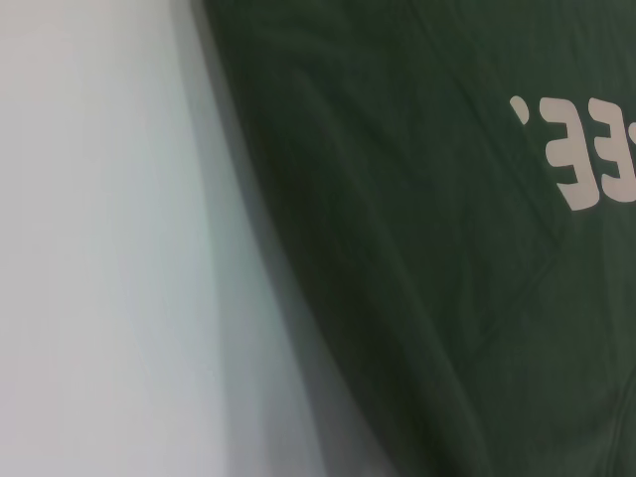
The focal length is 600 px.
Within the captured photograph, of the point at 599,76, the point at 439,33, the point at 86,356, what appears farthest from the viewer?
the point at 599,76

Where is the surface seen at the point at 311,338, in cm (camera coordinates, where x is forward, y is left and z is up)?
(19.3, 0.0, -3.1)

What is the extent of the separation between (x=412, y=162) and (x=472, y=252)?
42 millimetres

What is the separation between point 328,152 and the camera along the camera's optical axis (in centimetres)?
20.6

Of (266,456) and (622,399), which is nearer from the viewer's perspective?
(266,456)

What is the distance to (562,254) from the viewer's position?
26.6 cm

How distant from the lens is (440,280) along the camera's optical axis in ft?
0.728

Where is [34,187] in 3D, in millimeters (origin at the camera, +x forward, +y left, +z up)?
(156, 71, 14)

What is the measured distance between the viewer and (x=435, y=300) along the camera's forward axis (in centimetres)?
21.8

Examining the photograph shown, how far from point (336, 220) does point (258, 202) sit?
2.8cm

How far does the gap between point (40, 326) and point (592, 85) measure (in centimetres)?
28.1

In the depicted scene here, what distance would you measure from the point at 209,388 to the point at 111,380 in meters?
0.027

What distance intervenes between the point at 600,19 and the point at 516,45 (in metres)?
0.083

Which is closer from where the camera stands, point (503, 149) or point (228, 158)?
point (228, 158)

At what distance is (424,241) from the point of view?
0.222 metres

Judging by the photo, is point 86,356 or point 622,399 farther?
point 622,399

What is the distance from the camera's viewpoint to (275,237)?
19.2 cm

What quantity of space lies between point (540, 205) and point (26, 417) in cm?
21.3

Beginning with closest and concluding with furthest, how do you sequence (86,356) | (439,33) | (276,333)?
1. (86,356)
2. (276,333)
3. (439,33)

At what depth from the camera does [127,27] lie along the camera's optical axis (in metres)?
0.179

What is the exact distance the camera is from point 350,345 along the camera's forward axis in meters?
0.198

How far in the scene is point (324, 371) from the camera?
0.633 ft

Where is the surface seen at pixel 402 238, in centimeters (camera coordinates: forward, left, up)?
(21.6, -3.3, 0.1)
